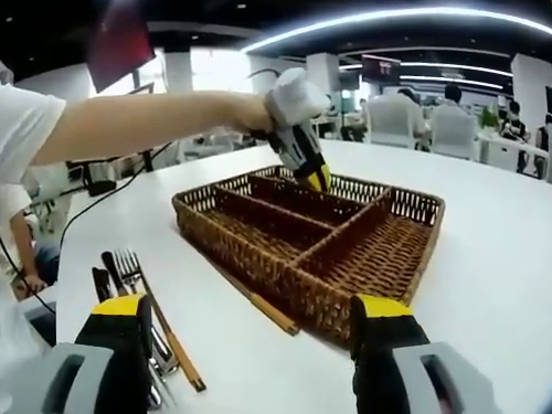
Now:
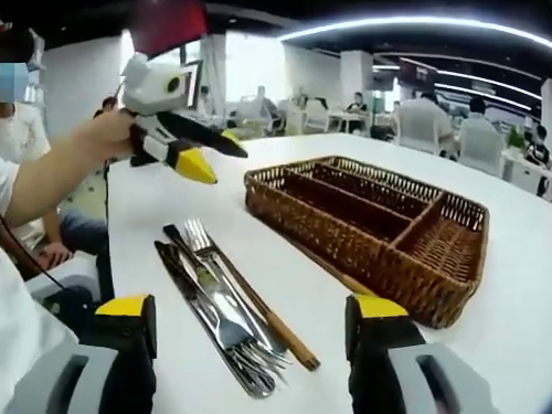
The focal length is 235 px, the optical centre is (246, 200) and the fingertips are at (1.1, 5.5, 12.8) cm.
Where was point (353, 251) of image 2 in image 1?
[258, 269]
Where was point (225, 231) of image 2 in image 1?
[153, 254]
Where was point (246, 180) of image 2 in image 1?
[173, 203]
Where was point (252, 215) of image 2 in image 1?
[181, 237]
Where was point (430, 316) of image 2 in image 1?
[345, 338]
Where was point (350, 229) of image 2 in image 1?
[253, 248]
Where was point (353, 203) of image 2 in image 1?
[277, 216]
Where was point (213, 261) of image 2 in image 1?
[135, 285]
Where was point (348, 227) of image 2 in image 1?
[251, 247]
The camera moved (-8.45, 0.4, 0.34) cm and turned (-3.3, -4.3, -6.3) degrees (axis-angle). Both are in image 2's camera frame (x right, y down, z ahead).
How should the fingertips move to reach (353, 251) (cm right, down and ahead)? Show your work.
In image 1: (258, 269)
Lens distortion: too large to triangulate
Depth by eye ≈ 20.9 cm
Right of the camera ≈ 10.6 cm
Down from the camera ≈ 5.0 cm
Offset = (right, down, depth) - fingertips = (10.6, 5.0, 20.9) - (1.1, 5.5, 12.8) = (9.5, -0.5, 8.1) cm
Is that point where the fingertips would close? no
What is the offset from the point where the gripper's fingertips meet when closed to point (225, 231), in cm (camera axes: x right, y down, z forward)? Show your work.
In image 1: (153, 254)
Lens distortion: too large to triangulate
Depth by eye ≈ 31.2 cm
Right of the camera = (x - centre x) × depth / focal length = (225 - 246) × 31.2 / 235 = -2.8 cm
Down from the camera = (y - centre y) × depth / focal length = (231 - 200) × 31.2 / 235 = 4.1 cm
Offset = (right, down, depth) - fingertips = (-2.8, 4.1, 31.2) - (1.1, 5.5, 12.8) = (-3.9, -1.4, 18.4) cm
Is that point where the fingertips would close? no
